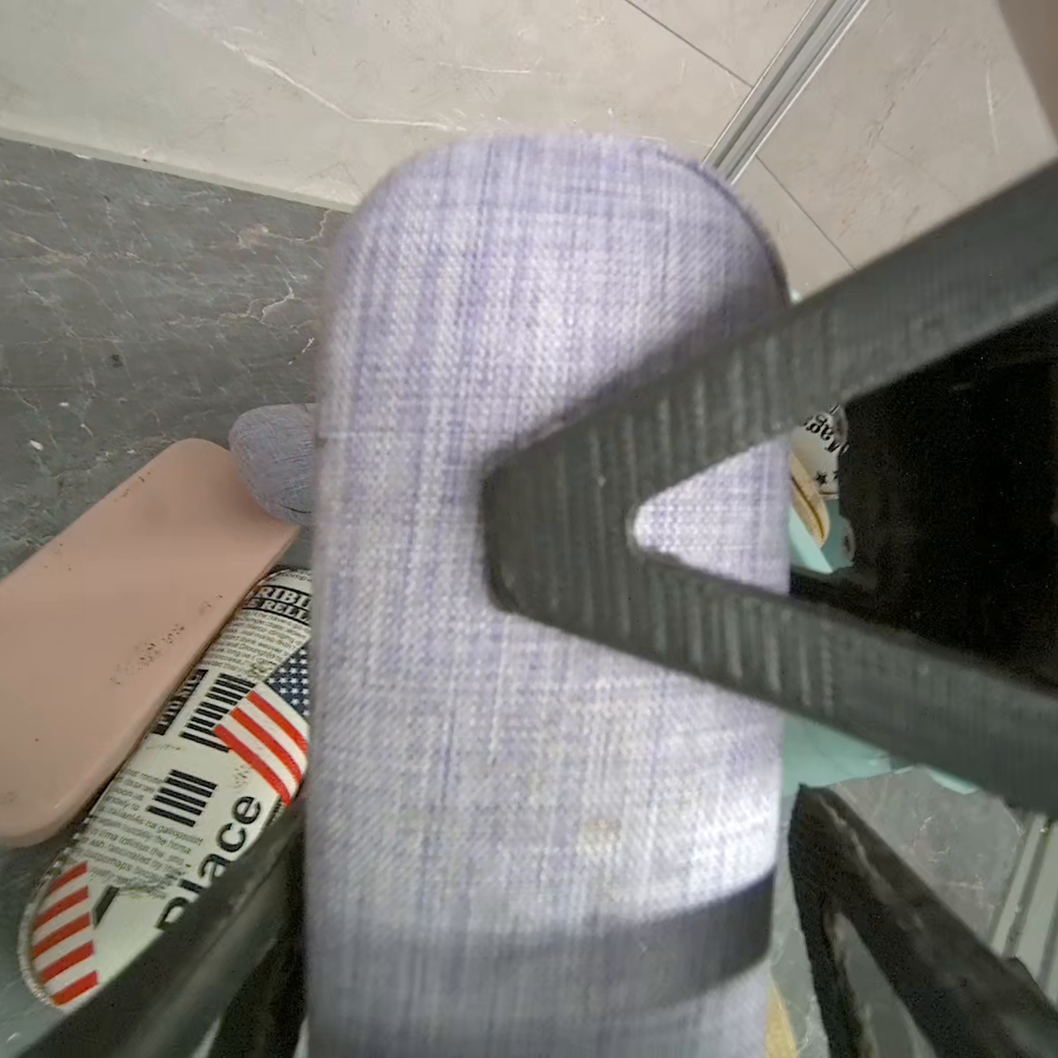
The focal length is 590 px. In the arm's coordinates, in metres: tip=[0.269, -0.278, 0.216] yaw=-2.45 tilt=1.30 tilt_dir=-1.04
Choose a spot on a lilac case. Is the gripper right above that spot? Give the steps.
Lilac case: pixel (525, 275)
Where the gripper would land: (563, 840)
Offset right in the picture ≈ -0.042 m
Offset up in the picture ≈ 0.029 m
Picture right, in the arm's axes = (cos(yaw), sin(yaw)) = (cos(-2.45), sin(-2.45)) = (-0.770, -0.638)
Picture up, in the arm's axes = (-sin(yaw), cos(yaw)) = (0.638, -0.770)
Move = offset right × picture right + offset up × picture up = -0.042 × (-0.770, -0.638) + 0.029 × (0.638, -0.770) = (0.051, 0.004) m
Goal = tip + move = (0.269, -0.278) + (0.051, 0.004) = (0.320, -0.274) m
Distance to move = √(0.051² + 0.004²) = 0.051 m
Lined up (within 0.02 m)? 0.051 ≥ 0.02, so no
